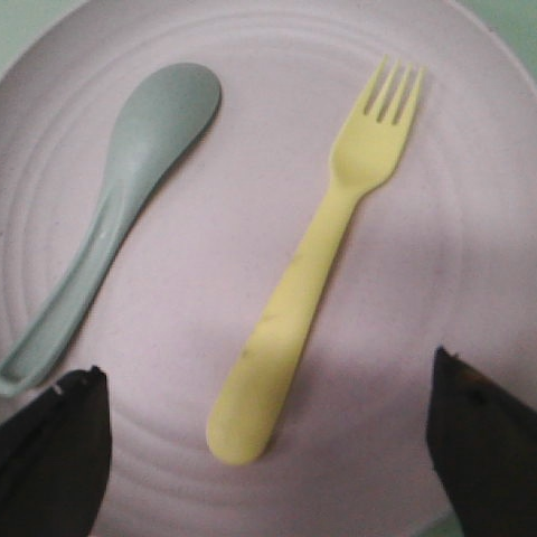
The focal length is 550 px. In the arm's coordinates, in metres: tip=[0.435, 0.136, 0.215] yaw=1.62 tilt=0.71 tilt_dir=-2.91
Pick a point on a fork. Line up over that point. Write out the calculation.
Fork: at (366, 151)
Where the gripper would land: (304, 424)
Error right in the picture ≈ 0.029 m
Error up in the picture ≈ 0.101 m
Picture right, in the arm's axes = (cos(yaw), sin(yaw)) = (cos(1.62), sin(1.62)) = (-0.049, 0.999)
Picture up, in the arm's axes = (-sin(yaw), cos(yaw)) = (-0.999, -0.049)
Move = error right × picture right + error up × picture up = 0.029 × (-0.049, 0.999) + 0.101 × (-0.999, -0.049) = (-0.102, 0.024) m
Goal = tip + move = (0.435, 0.136) + (-0.102, 0.024) = (0.333, 0.160) m
Length of the move = √((-0.102)² + 0.024²) = 0.105 m
Already lined up (within 0.02 m)? 0.105 ≥ 0.02, so no
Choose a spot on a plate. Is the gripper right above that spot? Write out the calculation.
Plate: at (461, 254)
Where the gripper would land: (304, 424)
Error right in the picture ≈ 0.061 m
Error up in the picture ≈ 0.058 m
Picture right, in the arm's axes = (cos(yaw), sin(yaw)) = (cos(1.62), sin(1.62)) = (-0.049, 0.999)
Picture up, in the arm's axes = (-sin(yaw), cos(yaw)) = (-0.999, -0.049)
Move = error right × picture right + error up × picture up = 0.061 × (-0.049, 0.999) + 0.058 × (-0.999, -0.049) = (-0.061, 0.058) m
Goal = tip + move = (0.435, 0.136) + (-0.061, 0.058) = (0.374, 0.194) m
Length of the move = √((-0.061)² + 0.058²) = 0.084 m
Lined up (within 0.02 m)? 0.084 ≥ 0.02, so no
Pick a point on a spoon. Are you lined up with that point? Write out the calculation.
Spoon: at (170, 109)
Where the gripper would land: (304, 424)
Error right in the picture ≈ -0.046 m
Error up in the picture ≈ 0.119 m
Picture right, in the arm's axes = (cos(yaw), sin(yaw)) = (cos(1.62), sin(1.62)) = (-0.049, 0.999)
Picture up, in the arm's axes = (-sin(yaw), cos(yaw)) = (-0.999, -0.049)
Move = error right × picture right + error up × picture up = -0.046 × (-0.049, 0.999) + 0.119 × (-0.999, -0.049) = (-0.117, -0.052) m
Goal = tip + move = (0.435, 0.136) + (-0.117, -0.052) = (0.318, 0.084) m
Length of the move = √((-0.117)² + (-0.052)²) = 0.128 m
Lined up (within 0.02 m)? 0.128 ≥ 0.02, so no
